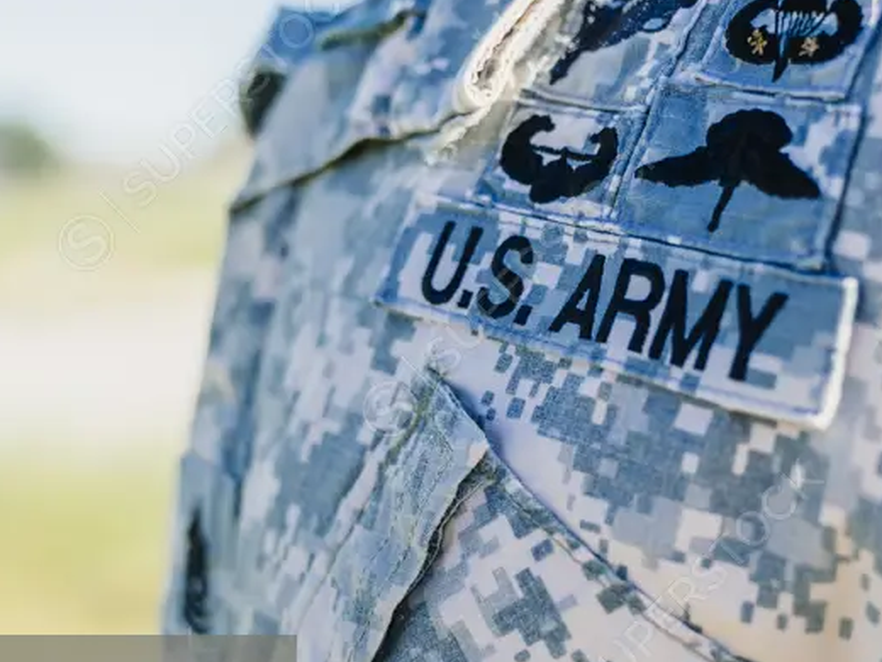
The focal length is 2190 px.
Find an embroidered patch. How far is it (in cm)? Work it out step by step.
Position in the image: (630, 308)
Opposite edges: (394, 248), (842, 359)
Size in pixels = √((842 − 394)² + (359 − 248)²) = 462 px
Physical size ≈ 10.8 cm
Distance from the camera = focal length × physical size ÷ size in pixels = 2190 × 10.8 ÷ 462 = 51.2 cm
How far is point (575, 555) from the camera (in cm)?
50.9
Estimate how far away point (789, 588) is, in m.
0.481
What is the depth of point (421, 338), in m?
0.562
